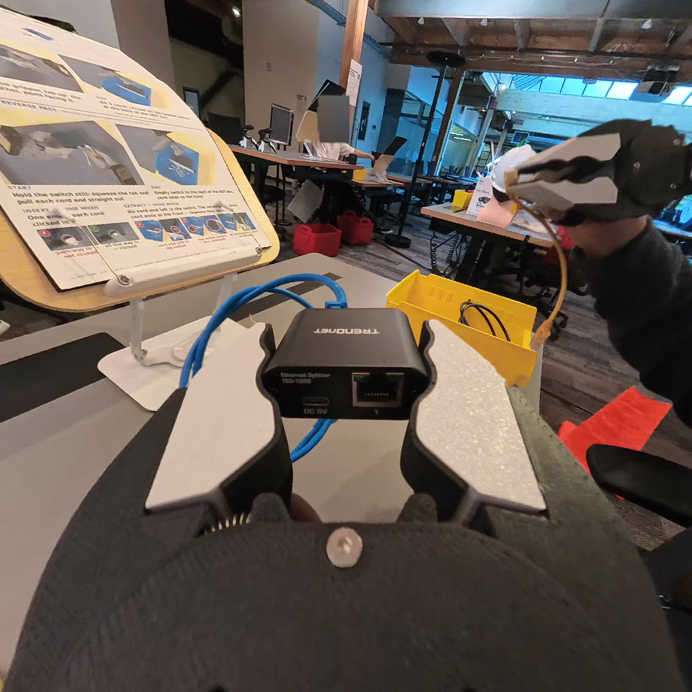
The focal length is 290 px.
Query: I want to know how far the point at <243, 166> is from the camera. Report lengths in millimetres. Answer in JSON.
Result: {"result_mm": 2635}
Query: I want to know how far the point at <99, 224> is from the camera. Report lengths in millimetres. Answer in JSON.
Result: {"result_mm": 320}
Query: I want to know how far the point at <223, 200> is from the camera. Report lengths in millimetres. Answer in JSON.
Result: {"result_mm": 447}
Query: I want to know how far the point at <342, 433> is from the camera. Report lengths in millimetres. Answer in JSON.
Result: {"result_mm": 410}
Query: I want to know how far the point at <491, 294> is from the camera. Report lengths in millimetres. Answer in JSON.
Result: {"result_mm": 658}
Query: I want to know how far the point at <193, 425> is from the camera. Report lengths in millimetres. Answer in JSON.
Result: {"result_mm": 75}
